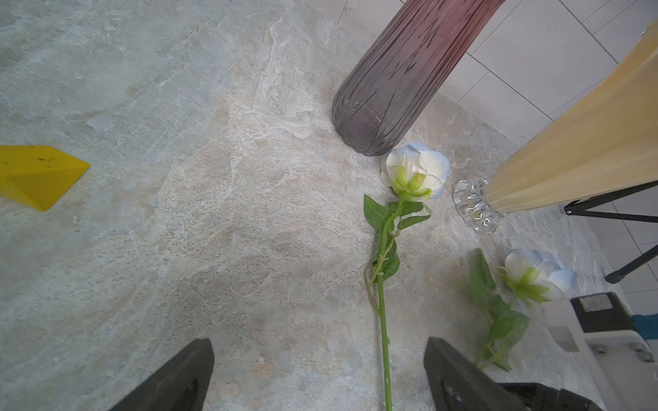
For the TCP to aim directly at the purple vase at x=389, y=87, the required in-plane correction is 3.0 inches to the right and 3.6 inches up.
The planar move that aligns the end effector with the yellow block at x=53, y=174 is 6.6 inches to the left and 1.7 inches up.
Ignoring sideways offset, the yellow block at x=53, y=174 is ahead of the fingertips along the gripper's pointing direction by 3.0 inches.
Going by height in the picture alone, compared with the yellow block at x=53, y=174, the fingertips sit lower.
